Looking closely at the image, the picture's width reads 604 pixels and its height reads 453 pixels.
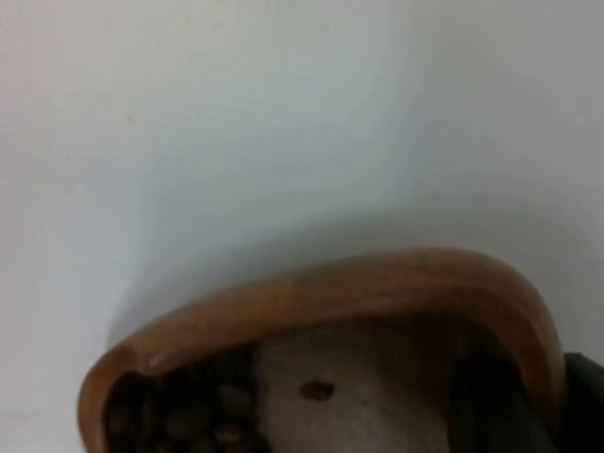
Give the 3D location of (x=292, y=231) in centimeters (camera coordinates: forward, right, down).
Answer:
(13.0, -0.2, -0.3)

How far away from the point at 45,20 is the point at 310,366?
9.8 cm

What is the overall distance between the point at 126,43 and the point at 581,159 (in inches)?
4.07

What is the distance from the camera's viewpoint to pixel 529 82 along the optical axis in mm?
125

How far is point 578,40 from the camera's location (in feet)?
0.408

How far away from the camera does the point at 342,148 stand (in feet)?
0.422

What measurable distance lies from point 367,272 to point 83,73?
0.080 m

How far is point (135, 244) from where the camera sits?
0.436 feet

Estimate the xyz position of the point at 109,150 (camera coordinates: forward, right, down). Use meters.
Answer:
(0.132, -0.044, -0.021)

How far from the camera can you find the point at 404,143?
0.128 meters

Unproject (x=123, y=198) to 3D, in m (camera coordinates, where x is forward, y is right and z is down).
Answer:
(0.132, -0.041, -0.010)

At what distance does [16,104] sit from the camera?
13.3cm

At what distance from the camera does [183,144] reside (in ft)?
0.429

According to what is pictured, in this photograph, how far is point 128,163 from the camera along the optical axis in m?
0.132

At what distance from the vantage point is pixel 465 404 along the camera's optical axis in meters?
0.103

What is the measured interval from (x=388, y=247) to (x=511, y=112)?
0.129 feet

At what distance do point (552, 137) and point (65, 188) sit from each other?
0.109 metres
